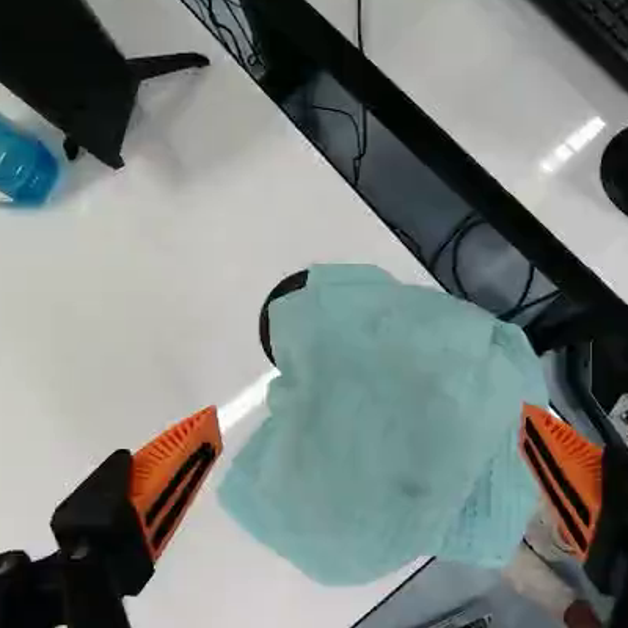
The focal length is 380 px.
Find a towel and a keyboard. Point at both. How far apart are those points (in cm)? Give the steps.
Towel: pixel (397, 412), depth ≈ 23.9 cm
Keyboard: pixel (603, 5), depth ≈ 29.1 cm
Offset in the image plane ≈ 35.4 cm
Depth offset = 29.1 − 23.9 = 5.2 cm
Total distance = √(offset in the image plane² + depth offset²) = √(35.4² + 5.2²) = 35.8 cm
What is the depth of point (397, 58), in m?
0.325
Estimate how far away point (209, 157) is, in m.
0.330
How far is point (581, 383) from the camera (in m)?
0.969
